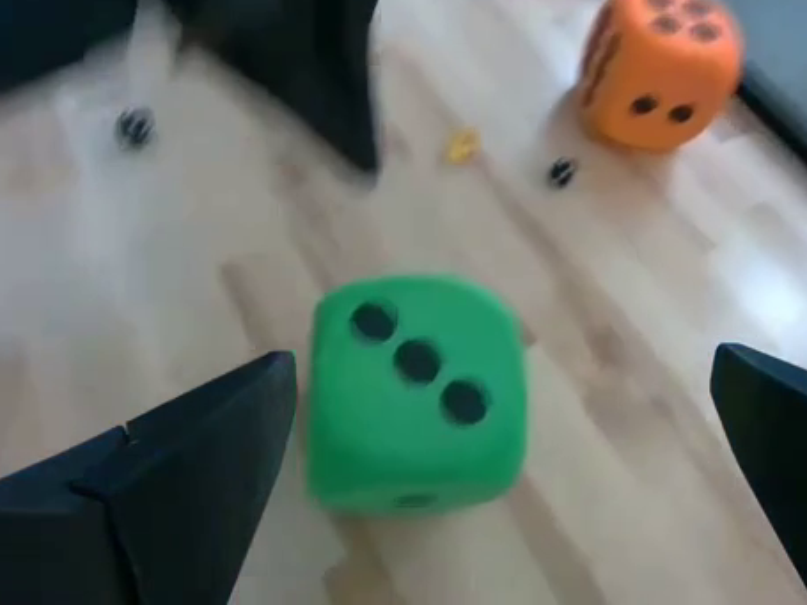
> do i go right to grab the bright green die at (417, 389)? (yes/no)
No
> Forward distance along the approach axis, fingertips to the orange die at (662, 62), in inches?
Approx. 10.6 in.
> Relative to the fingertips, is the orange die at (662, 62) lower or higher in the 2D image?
In the 2D image, the orange die at (662, 62) appears higher than the fingertips.
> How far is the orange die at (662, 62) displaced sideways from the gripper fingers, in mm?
Maybe 107 mm to the right.
